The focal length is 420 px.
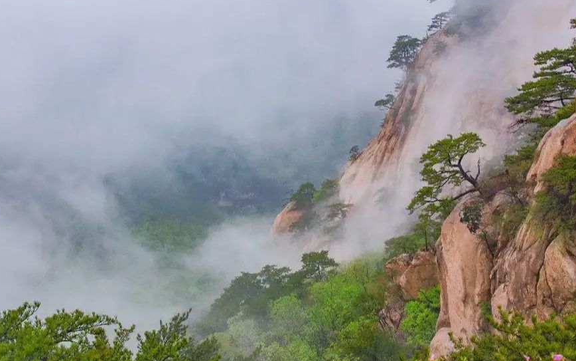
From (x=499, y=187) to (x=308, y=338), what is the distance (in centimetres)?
2435

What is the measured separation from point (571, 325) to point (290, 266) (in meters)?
69.1

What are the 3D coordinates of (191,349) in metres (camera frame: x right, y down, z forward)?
(-5.98, 10.41, 25.69)

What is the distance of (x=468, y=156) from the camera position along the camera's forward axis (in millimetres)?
53005

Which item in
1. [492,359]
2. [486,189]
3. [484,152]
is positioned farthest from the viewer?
[484,152]

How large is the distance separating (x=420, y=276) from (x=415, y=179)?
22414 millimetres

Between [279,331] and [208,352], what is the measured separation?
21.3 m

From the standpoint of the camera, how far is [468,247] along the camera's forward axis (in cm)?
2855

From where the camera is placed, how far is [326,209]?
79.2 metres

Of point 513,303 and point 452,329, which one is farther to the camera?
point 452,329

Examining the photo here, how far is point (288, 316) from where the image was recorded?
4718 centimetres

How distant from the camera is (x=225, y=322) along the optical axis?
6035 centimetres

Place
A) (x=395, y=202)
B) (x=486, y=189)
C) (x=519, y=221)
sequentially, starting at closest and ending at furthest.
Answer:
(x=519, y=221) < (x=486, y=189) < (x=395, y=202)

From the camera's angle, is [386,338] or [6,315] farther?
[386,338]

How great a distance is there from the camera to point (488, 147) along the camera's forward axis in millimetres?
49984

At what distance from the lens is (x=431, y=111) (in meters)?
62.7

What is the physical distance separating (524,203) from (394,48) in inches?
2179

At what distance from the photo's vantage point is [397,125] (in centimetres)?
7080

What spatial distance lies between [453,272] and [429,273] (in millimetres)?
10169

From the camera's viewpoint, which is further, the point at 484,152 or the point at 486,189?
the point at 484,152

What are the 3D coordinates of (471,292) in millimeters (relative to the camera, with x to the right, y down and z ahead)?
(11920, 7309, 27838)

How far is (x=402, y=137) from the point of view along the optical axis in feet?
224

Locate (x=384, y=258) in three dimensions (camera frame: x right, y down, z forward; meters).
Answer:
(11.78, 9.52, 51.94)
